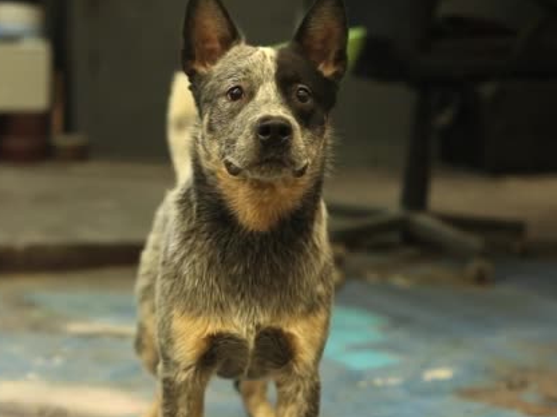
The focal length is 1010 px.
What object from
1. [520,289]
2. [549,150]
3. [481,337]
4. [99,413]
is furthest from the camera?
[549,150]

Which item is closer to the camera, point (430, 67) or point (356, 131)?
point (430, 67)

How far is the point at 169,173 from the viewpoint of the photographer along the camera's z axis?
4643 mm

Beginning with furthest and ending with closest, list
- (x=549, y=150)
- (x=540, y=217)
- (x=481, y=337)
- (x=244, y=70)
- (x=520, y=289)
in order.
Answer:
(x=549, y=150)
(x=540, y=217)
(x=520, y=289)
(x=481, y=337)
(x=244, y=70)

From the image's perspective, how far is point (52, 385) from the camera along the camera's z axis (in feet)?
7.18

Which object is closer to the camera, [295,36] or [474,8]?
[295,36]

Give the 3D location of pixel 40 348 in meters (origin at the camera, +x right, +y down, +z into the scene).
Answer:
(-0.58, 0.34, 2.44)

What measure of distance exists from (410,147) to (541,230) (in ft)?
2.58

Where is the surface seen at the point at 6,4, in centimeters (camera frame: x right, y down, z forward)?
(-132, -99, 482)

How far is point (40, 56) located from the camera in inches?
187

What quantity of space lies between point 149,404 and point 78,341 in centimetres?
47

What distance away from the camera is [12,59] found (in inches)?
185

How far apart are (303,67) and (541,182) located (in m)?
3.59

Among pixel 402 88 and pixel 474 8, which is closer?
pixel 474 8

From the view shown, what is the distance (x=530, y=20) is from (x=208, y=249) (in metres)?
2.13

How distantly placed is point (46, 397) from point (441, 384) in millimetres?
877

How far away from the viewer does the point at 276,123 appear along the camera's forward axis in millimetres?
1441

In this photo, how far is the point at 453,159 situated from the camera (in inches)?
210

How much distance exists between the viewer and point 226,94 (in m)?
1.55

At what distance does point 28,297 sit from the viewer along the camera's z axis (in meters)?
2.88

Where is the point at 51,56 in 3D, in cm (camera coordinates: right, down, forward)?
(-112, -75, 494)

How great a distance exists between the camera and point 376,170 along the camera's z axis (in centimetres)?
501

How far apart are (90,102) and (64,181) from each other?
986 mm
